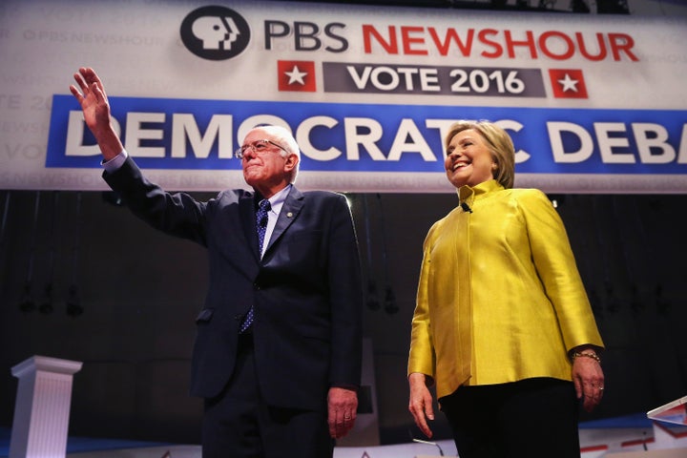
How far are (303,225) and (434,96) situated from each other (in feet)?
6.00

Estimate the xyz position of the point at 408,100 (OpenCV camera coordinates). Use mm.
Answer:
(318, -624, 3146)

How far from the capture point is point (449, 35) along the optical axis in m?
3.39

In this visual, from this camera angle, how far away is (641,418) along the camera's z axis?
6984 millimetres

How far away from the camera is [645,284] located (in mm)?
7949

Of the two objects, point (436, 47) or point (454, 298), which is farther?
point (436, 47)

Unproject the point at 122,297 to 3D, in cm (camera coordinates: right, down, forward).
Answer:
(-246, 76, 721)

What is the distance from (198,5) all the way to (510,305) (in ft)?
8.40

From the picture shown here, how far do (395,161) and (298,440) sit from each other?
184 centimetres

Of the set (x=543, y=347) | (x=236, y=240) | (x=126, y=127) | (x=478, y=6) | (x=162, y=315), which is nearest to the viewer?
(x=543, y=347)

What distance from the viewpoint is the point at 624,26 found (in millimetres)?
3527

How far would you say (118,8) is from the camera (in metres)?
3.18

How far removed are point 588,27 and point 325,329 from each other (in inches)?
110

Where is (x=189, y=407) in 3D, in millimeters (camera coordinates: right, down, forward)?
(-1616, 1877, 6785)

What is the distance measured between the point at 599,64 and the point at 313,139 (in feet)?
5.17

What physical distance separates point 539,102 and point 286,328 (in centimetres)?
227

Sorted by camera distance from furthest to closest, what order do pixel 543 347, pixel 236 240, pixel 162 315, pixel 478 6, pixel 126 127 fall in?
pixel 162 315 > pixel 478 6 > pixel 126 127 > pixel 236 240 > pixel 543 347

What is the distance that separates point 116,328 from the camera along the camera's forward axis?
278 inches

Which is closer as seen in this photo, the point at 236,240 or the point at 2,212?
the point at 236,240

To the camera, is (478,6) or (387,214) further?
(387,214)

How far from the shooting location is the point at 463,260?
144 centimetres

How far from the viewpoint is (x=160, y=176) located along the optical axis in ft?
9.18

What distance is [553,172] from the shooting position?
303 cm
